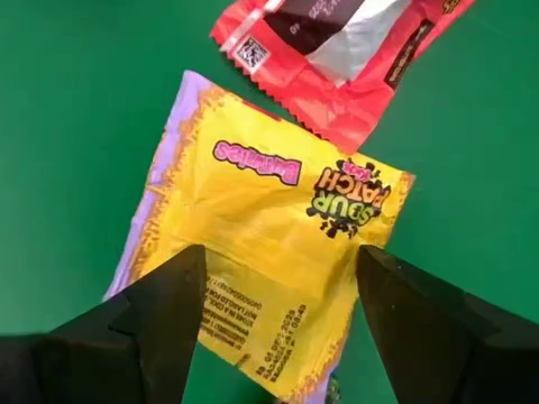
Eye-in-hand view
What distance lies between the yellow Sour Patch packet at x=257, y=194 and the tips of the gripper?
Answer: Roughly 0.9in.
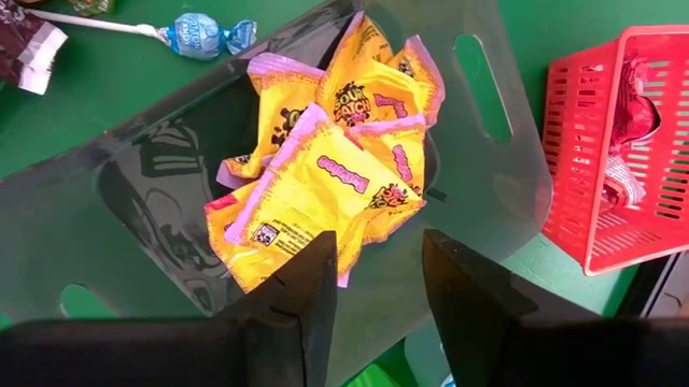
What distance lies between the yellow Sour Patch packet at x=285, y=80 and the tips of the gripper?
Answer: Roughly 3.9in.
